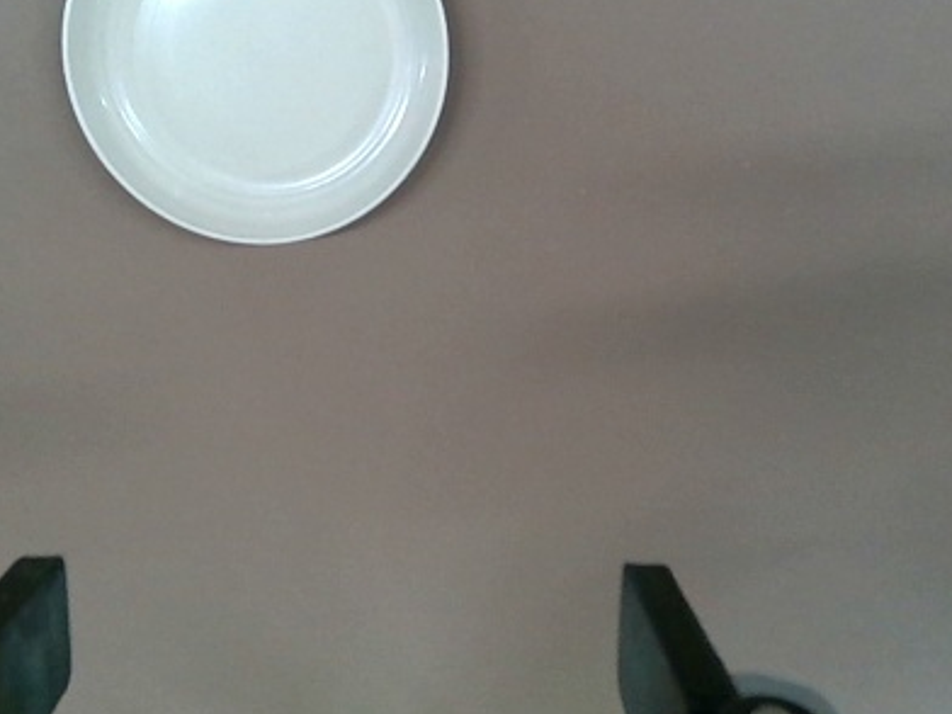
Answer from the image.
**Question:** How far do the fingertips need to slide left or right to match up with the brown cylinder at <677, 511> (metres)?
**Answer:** Not in frame

